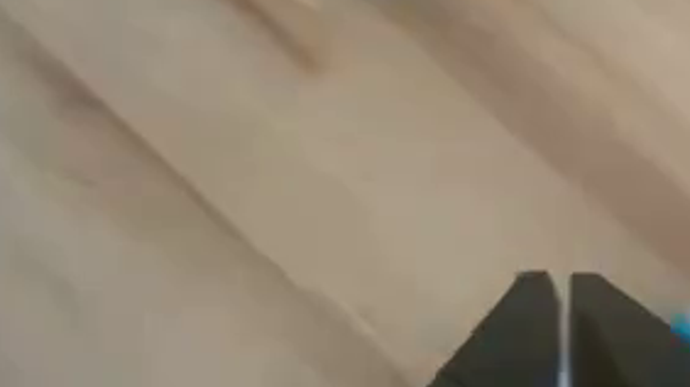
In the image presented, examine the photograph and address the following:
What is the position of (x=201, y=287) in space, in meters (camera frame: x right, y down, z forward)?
(-0.059, 0.040, 0.360)

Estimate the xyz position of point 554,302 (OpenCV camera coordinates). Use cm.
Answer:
(2.6, 1.3, 9.5)

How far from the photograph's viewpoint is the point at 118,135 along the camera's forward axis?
0.380m

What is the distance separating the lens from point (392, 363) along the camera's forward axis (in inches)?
13.34

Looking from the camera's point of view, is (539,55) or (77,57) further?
(77,57)

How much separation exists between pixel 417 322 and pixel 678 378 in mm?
274

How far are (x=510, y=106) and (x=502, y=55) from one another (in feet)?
0.081

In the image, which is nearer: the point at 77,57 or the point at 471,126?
the point at 471,126

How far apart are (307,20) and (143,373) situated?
0.559 feet

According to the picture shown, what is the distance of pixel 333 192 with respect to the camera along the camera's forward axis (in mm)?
357

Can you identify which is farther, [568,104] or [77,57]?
[77,57]

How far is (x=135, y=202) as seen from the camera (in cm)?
37.2

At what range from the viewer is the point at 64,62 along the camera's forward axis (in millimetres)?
391

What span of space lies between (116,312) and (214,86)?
0.107 meters

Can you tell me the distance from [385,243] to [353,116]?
0.060 metres

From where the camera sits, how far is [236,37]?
1.243ft

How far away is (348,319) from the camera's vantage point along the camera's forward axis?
34.6 centimetres

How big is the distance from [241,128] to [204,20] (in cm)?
5.6

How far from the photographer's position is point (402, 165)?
35.4 cm

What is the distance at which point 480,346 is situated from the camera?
8.0 cm

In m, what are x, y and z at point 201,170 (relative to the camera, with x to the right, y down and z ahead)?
(-0.061, -0.011, 0.370)
